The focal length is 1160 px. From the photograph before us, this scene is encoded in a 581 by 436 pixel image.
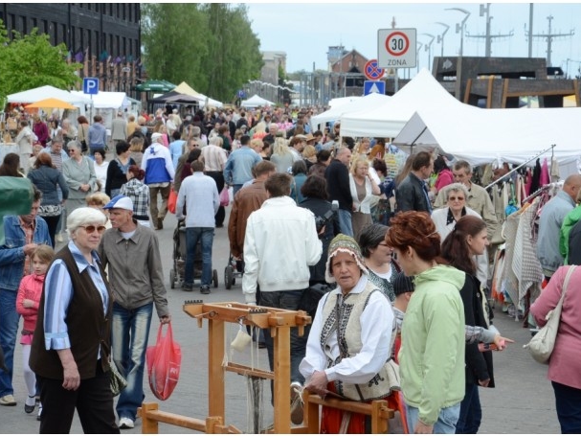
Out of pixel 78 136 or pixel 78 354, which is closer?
pixel 78 354

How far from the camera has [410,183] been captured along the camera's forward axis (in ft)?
43.3

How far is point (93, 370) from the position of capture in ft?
22.5

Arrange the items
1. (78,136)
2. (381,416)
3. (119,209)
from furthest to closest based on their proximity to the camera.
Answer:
1. (78,136)
2. (119,209)
3. (381,416)

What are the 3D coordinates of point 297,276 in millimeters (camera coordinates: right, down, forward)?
(52, 456, 9070)

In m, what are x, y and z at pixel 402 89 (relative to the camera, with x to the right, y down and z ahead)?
(2.04, -2.34, 21.14)

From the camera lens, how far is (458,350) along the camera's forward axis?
543cm

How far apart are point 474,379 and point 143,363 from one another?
3.11m

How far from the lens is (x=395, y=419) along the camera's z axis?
6.10m

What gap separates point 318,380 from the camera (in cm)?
618

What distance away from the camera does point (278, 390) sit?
6164 millimetres

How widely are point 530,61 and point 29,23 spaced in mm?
47442

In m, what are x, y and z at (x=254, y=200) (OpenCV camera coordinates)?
(-0.41, -0.19, 13.00)

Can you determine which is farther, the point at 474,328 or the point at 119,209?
the point at 119,209

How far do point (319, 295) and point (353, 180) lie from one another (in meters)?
6.61

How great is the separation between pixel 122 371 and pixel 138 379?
0.45ft

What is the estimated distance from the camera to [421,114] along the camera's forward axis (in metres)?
16.0

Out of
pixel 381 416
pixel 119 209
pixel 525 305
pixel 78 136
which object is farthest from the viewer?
pixel 78 136

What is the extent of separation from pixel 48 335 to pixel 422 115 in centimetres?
1000

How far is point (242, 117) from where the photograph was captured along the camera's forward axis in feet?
170

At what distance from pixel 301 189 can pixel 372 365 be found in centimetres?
462

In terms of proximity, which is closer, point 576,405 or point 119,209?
point 576,405

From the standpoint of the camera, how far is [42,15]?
7246 centimetres
